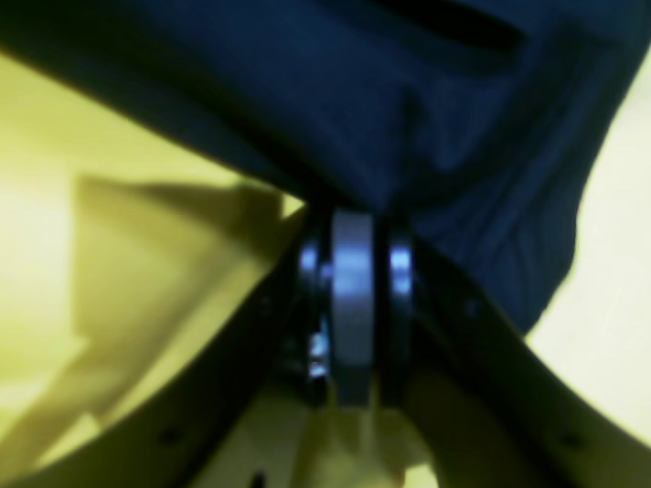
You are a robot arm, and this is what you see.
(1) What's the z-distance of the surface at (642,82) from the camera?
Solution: About 0.13 m
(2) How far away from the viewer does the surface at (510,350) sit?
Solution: About 0.07 m
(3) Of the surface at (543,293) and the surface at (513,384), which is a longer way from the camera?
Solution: The surface at (543,293)
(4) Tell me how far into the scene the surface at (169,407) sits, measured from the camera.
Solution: About 0.06 m
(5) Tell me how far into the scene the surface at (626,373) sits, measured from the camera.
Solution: About 0.17 m
